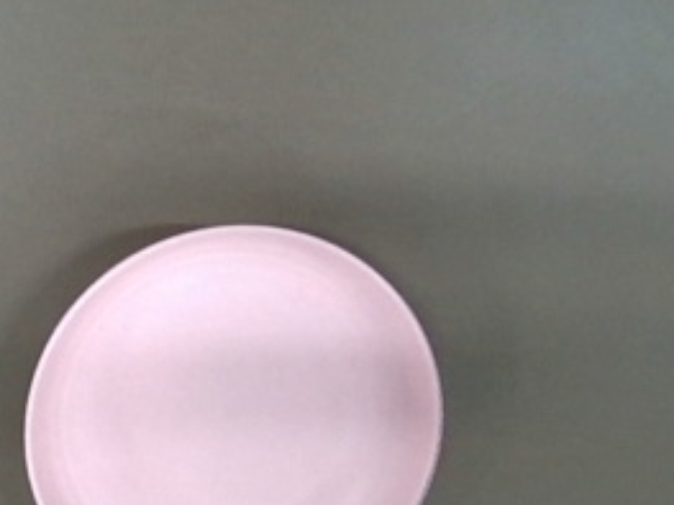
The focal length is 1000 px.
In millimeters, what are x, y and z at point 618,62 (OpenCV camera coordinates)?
(138, -94, 516)

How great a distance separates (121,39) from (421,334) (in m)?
0.197

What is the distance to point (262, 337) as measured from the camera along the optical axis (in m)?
0.481

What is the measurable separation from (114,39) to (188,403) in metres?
0.176

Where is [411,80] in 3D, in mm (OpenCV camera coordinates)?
(34, -83, 488)

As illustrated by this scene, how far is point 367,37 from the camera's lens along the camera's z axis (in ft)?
1.570

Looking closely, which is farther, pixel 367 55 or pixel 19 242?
pixel 367 55

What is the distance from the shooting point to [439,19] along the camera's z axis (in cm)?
48.7

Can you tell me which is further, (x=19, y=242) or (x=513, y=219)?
(x=513, y=219)

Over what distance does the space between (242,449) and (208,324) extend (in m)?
0.067

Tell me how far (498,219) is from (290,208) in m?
0.107

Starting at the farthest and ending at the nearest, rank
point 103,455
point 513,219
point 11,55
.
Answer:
point 513,219 > point 103,455 > point 11,55

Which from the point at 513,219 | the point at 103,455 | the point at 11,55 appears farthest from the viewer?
the point at 513,219

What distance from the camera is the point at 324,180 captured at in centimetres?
48.5

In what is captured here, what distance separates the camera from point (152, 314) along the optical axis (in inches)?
18.21

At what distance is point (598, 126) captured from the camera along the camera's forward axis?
20.45 inches

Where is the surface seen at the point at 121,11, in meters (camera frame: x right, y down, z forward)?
(-0.098, -0.110, 0.444)

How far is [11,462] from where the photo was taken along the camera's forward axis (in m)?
0.463

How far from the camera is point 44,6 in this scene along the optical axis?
43.4 cm

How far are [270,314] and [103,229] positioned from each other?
89 mm

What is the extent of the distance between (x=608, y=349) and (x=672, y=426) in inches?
2.34

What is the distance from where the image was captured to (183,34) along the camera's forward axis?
0.454 meters
